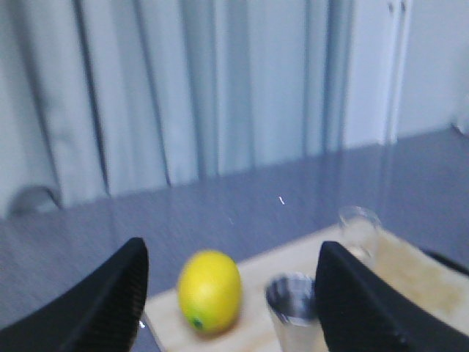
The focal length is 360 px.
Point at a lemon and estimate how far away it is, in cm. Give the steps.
Position in the image: (209, 282)
Opposite edges: (177, 291), (241, 291)
Apparent span = 241 − 177 = 64 px
Real span ≈ 6.4 cm
Depth = focal length × real span ÷ apparent span = 360 × 6.4 ÷ 64 = 36.0 cm
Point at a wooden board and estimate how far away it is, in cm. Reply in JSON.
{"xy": [434, 286], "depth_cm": 43.3}
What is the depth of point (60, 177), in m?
0.655
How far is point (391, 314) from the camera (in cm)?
7.4
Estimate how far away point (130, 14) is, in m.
0.615
